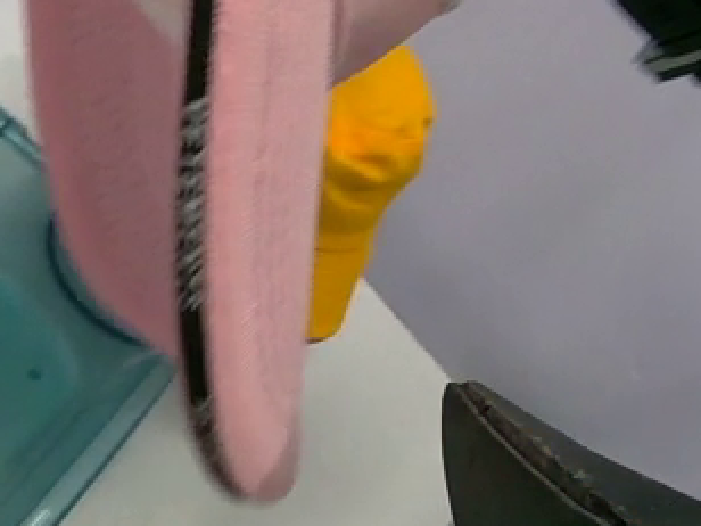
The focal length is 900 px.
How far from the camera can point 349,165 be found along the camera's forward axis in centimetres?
47.3

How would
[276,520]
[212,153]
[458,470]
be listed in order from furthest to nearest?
[276,520], [458,470], [212,153]

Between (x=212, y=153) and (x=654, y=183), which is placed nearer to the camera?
(x=212, y=153)

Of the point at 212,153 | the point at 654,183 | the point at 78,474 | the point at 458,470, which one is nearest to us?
the point at 212,153

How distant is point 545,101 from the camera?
0.766 metres

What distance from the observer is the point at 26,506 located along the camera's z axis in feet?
1.319

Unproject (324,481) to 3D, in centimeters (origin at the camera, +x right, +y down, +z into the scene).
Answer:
(-1.9, 15.5, 63.3)

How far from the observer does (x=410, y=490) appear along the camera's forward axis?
0.689 meters

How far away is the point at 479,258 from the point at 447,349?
99 mm

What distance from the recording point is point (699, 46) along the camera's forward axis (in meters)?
0.225

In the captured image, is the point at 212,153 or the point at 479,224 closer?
the point at 212,153

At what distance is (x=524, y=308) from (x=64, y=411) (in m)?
0.458

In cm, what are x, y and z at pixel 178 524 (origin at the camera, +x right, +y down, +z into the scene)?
(-10.4, 15.8, 52.7)

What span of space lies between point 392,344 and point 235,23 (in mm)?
689

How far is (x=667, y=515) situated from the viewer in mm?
92

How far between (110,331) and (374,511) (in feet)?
0.765

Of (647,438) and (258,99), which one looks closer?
(258,99)

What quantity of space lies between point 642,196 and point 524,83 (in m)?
0.133

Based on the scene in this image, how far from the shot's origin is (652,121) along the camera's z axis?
2.418 feet

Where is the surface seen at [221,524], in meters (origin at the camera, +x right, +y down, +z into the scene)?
(-0.080, 0.163, 0.548)

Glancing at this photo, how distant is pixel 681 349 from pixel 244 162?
735 mm

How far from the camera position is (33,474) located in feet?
1.486

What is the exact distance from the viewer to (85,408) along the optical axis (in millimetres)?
512
